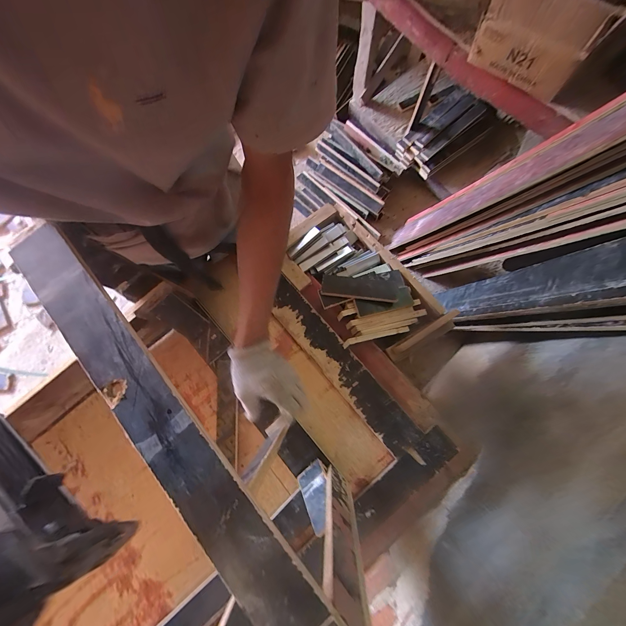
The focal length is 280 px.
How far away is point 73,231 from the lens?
0.392m

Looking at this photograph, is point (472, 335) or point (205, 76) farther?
point (472, 335)

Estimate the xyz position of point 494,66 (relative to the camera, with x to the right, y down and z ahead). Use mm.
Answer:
(500, -678, 773)

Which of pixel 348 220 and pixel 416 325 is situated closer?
pixel 416 325

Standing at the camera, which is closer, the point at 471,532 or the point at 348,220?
the point at 471,532

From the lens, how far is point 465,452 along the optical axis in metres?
0.609

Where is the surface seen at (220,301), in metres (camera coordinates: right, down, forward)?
(-0.236, -0.030, 0.715)

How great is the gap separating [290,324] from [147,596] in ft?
2.207

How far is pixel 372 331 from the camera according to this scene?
2.099ft

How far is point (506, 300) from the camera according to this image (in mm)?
775

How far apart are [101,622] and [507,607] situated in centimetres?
81.1

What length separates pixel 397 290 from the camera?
2.188 ft

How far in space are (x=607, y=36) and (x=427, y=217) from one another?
57.4 centimetres

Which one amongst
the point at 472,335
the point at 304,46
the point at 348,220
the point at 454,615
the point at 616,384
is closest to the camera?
the point at 304,46

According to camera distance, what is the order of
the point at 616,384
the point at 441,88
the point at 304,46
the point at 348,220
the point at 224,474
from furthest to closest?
the point at 441,88, the point at 348,220, the point at 616,384, the point at 224,474, the point at 304,46

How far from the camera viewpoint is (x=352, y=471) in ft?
2.075

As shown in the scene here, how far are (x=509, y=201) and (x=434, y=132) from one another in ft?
2.193

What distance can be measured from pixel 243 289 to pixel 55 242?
0.229 metres

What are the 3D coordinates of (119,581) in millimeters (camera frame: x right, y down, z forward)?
(-433, 599, 627)

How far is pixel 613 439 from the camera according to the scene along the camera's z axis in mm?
437

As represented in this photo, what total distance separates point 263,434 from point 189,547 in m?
0.306

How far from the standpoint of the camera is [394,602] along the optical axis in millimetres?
493

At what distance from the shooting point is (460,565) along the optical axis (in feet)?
1.419
